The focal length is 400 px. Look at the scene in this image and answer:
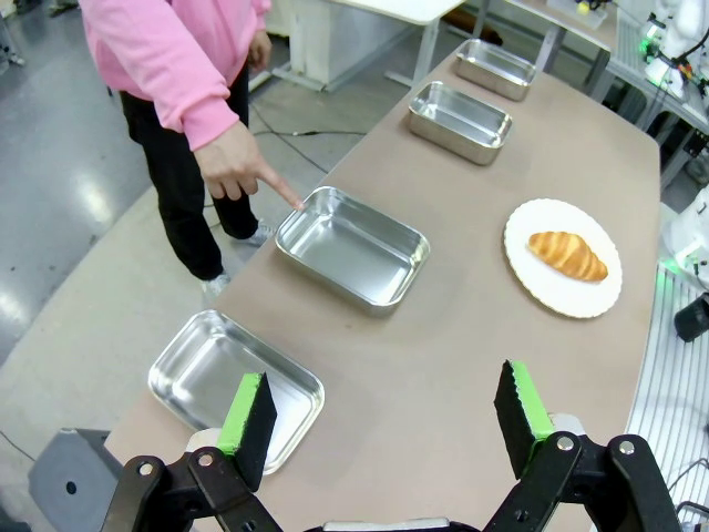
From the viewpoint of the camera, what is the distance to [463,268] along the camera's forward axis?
0.57 m

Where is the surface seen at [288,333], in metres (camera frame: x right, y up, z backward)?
(-0.084, -0.078, -0.504)

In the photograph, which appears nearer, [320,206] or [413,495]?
[413,495]

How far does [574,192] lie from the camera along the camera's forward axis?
2.231ft

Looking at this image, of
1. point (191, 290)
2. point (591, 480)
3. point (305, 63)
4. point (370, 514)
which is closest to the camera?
point (591, 480)

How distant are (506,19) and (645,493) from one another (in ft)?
12.32

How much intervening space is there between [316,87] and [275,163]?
0.62m

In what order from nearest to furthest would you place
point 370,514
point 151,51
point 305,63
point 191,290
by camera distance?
point 370,514 < point 151,51 < point 191,290 < point 305,63

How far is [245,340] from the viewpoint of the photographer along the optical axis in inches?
18.13

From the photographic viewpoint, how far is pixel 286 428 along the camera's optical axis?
1.451 ft

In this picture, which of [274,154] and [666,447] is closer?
[666,447]

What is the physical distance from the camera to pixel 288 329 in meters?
0.51

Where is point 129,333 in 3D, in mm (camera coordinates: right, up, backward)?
(-863, -234, -1364)

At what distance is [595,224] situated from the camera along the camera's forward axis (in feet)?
2.05

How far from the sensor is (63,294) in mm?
1414

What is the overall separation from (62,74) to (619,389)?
351.7 cm

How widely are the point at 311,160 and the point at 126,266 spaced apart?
0.96 m

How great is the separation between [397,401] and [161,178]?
32.29 inches

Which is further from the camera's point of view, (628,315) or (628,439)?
(628,315)

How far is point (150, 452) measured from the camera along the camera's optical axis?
1.329 feet

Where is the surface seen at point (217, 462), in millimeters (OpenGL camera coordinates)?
(-38, -52, -98)

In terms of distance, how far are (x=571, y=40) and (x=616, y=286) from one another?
10.673 ft

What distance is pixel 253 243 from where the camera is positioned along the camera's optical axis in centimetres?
156.1
